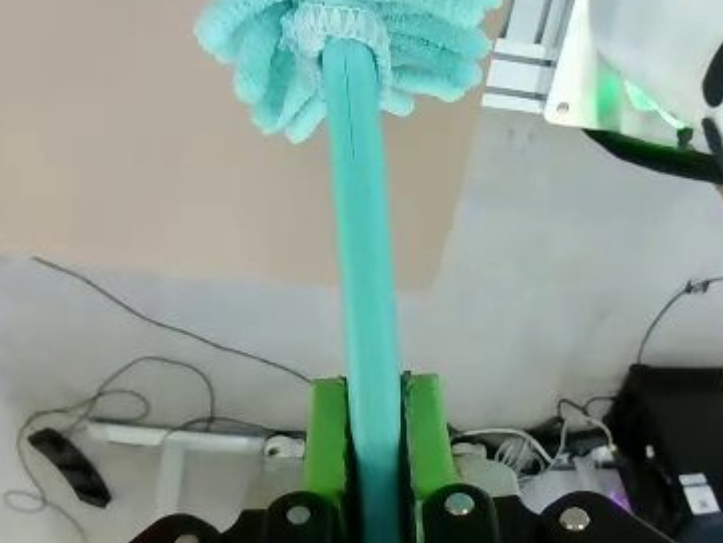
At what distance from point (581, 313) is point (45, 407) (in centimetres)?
144.1

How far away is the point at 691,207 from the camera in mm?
1556

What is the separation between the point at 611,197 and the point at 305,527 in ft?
5.016

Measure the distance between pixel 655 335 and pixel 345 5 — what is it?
184.8 cm

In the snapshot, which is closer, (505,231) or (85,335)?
(505,231)

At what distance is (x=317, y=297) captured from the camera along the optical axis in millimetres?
1650

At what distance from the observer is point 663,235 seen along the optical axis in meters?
1.593

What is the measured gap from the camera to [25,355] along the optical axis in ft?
5.692

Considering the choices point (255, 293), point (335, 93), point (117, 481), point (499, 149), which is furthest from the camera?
point (117, 481)

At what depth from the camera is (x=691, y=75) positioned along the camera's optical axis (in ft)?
1.295

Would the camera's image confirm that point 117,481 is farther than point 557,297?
Yes

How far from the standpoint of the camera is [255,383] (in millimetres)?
1813

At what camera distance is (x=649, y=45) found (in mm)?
445

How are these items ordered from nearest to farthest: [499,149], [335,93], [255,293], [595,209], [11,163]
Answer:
[335,93]
[11,163]
[499,149]
[595,209]
[255,293]

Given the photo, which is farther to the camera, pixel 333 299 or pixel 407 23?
pixel 333 299

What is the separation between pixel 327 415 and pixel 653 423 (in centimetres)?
180.6

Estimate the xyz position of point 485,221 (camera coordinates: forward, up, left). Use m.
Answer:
(1.533, 0.104, -0.265)

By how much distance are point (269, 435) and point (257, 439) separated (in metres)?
0.036

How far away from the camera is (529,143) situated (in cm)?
141.9

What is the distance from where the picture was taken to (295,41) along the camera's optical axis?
131 millimetres

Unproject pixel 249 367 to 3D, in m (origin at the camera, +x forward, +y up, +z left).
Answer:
(1.776, -0.240, 0.275)

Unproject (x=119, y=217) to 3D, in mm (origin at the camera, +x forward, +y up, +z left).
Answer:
(460, 34, 159)

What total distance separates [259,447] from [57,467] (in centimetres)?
66.6
